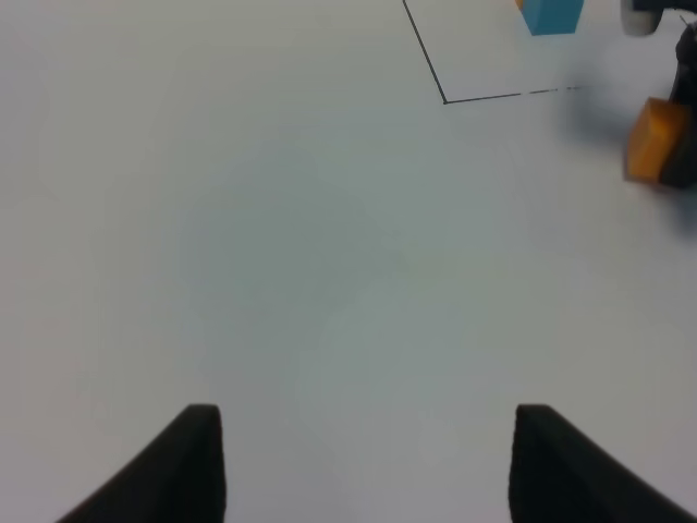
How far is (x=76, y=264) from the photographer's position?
348 mm

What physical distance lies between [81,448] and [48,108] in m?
0.248

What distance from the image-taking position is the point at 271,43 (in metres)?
0.486

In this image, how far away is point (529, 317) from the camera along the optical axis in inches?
12.79

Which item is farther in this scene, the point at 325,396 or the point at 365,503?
the point at 325,396

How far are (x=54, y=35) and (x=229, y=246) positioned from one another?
0.848 feet

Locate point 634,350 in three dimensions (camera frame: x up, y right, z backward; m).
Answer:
(-0.043, 0.134, -0.313)

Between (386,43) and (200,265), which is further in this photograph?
(386,43)

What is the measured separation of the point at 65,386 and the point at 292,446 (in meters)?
0.108

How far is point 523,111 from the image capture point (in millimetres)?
432

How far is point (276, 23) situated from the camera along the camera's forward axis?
0.503 m

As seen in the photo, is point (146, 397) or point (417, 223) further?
point (417, 223)

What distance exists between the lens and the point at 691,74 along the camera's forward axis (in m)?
0.368

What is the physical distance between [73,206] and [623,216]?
1.008 feet

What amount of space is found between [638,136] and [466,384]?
19.3 centimetres

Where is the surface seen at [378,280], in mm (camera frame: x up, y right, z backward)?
(-12, 16, -340)

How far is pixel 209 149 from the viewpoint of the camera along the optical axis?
1.340 feet

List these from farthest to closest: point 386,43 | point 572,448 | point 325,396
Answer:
point 386,43 → point 325,396 → point 572,448

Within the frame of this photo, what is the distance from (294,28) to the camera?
49.9 cm

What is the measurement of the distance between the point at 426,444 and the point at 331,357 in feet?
0.193

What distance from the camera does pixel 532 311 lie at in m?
0.327

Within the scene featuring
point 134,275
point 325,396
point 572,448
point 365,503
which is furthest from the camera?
point 134,275

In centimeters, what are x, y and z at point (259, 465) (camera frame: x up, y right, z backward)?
(-8.6, -3.6, -27.6)
